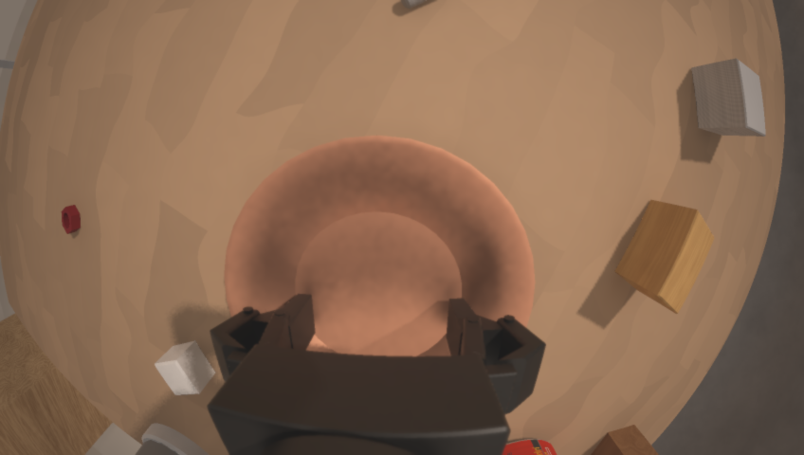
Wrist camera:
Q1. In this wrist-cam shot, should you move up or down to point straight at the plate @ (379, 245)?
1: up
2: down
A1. 1

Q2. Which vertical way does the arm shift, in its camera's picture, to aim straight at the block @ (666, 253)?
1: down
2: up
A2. 2

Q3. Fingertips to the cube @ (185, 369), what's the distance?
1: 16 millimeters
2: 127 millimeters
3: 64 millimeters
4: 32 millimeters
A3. 2

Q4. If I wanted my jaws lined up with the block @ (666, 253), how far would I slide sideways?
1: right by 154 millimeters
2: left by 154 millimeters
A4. 1

